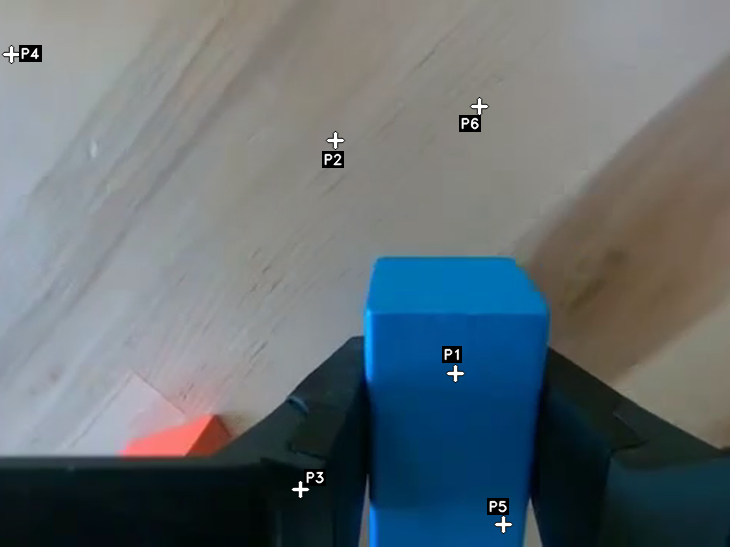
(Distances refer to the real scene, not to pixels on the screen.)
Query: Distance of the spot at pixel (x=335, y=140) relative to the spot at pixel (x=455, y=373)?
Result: 5.9 centimeters
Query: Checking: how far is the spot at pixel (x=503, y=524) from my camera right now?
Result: 8.6 centimeters
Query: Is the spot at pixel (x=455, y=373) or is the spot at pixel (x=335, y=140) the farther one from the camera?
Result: the spot at pixel (x=335, y=140)
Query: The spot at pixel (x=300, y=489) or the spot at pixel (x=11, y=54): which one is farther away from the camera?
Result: the spot at pixel (x=11, y=54)
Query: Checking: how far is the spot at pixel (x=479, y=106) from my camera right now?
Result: 10.3 centimeters
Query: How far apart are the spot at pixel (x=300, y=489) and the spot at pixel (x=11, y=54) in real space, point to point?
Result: 11.9 centimeters
